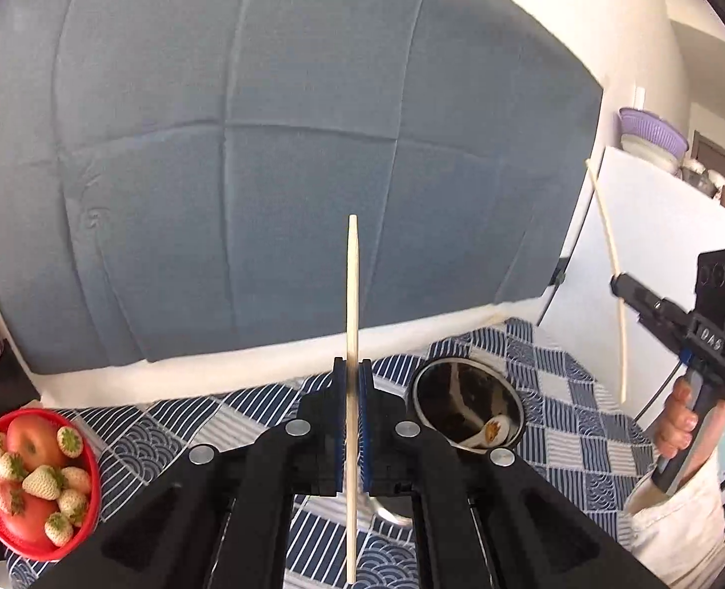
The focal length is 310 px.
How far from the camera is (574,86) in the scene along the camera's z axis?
41.7 centimetres

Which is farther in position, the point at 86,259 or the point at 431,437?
the point at 86,259

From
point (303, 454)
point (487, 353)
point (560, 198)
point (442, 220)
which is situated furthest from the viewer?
point (560, 198)

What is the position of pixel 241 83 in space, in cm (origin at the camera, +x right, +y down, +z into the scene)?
(-11.8, -21.0, 23.7)

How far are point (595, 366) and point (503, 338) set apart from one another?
1.414 ft

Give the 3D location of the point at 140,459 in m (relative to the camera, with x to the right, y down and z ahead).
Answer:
(-0.249, 0.189, 0.244)

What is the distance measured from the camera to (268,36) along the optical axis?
21.8 centimetres

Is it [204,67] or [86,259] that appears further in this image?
[86,259]

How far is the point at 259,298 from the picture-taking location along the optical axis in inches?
15.31

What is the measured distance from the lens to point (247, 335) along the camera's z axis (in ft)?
1.361

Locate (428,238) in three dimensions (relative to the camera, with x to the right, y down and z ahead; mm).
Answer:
(102, -86, 461)

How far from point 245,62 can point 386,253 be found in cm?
31.2

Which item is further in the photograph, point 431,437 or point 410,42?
point 410,42

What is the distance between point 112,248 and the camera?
0.259 meters

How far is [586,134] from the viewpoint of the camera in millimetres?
512

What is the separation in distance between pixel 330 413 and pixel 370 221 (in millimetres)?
338

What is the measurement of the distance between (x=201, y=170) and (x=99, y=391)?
13.02 inches

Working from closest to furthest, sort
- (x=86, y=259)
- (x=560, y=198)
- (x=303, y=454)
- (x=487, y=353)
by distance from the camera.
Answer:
(x=303, y=454)
(x=86, y=259)
(x=487, y=353)
(x=560, y=198)

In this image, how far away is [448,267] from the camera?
20.50 inches

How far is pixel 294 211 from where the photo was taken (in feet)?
1.127

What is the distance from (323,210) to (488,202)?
0.961ft

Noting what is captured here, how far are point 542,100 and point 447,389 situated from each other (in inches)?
20.61

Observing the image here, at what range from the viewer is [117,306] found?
296 millimetres
